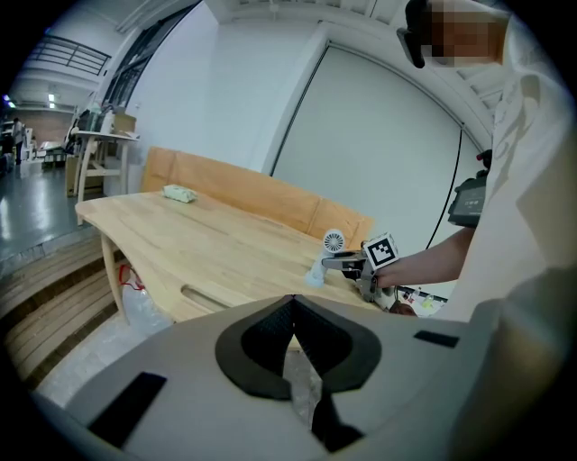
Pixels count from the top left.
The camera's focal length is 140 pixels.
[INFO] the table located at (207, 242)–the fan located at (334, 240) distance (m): 0.39
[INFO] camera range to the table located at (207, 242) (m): 0.39
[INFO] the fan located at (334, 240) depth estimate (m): 0.36
